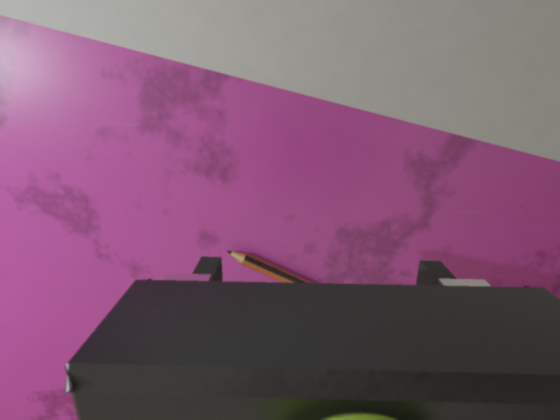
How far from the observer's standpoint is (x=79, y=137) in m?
0.239

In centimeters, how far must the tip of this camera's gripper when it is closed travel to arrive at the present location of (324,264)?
9.6

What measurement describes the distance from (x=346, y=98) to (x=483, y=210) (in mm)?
132

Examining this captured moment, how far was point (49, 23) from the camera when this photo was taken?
213 mm

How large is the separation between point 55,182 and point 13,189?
0.115ft

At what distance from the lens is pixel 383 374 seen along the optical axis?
7.7 centimetres

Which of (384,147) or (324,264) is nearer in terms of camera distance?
(384,147)

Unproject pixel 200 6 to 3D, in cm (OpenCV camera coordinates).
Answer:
(-4.9, -12.5, 20.6)

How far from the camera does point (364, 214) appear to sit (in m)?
0.252

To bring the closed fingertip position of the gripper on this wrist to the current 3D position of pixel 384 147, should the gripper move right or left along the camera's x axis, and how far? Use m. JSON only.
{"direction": "right", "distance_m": 0.052}

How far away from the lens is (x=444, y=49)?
0.687ft

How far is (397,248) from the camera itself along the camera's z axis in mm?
262

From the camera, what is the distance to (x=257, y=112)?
22.8 centimetres

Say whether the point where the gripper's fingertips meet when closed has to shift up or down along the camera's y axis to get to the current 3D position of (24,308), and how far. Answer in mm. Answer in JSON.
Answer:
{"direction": "down", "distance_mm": 57}

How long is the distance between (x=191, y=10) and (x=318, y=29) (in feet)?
0.263

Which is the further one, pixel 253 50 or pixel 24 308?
pixel 24 308

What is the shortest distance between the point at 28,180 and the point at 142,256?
100mm

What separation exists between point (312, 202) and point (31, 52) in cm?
21.3

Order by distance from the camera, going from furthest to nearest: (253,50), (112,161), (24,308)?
(24,308)
(112,161)
(253,50)

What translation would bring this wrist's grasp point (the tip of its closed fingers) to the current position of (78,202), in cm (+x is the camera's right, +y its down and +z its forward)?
(-17.6, -3.7, 8.2)

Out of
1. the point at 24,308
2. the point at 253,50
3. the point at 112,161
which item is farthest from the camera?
the point at 24,308

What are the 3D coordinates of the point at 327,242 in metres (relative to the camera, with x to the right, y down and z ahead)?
(0.037, 0.026, 0.262)

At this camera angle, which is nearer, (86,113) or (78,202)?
(86,113)

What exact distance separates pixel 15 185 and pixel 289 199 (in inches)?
8.22

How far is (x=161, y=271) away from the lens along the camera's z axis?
10.94 inches

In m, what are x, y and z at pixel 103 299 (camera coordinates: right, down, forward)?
(-0.154, 0.078, 0.291)

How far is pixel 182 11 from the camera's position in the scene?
207 millimetres
